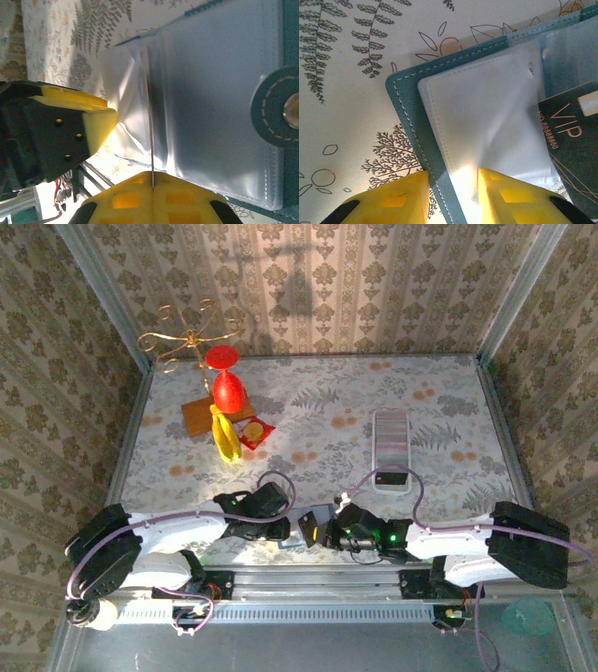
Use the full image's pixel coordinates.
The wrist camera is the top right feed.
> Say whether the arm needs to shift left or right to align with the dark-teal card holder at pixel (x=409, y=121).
left
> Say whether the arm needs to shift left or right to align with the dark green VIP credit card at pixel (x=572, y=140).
right
